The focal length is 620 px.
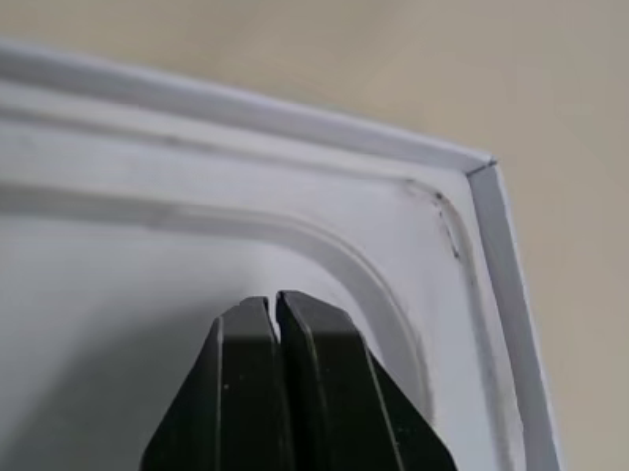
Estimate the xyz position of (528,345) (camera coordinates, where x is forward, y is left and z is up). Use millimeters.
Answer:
(148, -48, -25)

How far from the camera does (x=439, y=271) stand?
0.14m

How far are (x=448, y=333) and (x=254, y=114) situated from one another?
0.06 metres

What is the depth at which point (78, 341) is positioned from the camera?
86 mm

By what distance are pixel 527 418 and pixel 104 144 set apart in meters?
0.11

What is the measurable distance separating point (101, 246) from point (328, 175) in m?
0.05

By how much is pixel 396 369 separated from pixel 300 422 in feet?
0.21

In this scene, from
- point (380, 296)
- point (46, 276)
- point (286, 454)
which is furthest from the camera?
point (380, 296)

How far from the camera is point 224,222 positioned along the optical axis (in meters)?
0.11

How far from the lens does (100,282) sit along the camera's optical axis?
91 mm

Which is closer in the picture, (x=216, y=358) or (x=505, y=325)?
(x=216, y=358)

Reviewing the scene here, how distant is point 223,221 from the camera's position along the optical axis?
0.352 feet

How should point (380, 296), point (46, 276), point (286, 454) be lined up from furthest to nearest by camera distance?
1. point (380, 296)
2. point (46, 276)
3. point (286, 454)

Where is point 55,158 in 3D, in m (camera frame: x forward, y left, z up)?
(0.089, 0.038, 0.012)

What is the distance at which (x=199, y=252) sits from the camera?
0.341 feet

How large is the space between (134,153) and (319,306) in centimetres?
4.0

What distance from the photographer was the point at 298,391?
2.76 inches

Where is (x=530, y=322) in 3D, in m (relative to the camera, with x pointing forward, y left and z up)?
(0.149, -0.049, -0.020)

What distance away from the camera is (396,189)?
14.2cm

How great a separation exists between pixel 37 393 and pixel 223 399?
0.108ft

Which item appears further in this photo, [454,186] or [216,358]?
[454,186]

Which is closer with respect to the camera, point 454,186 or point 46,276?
point 46,276

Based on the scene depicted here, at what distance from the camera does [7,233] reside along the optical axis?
8.3 cm
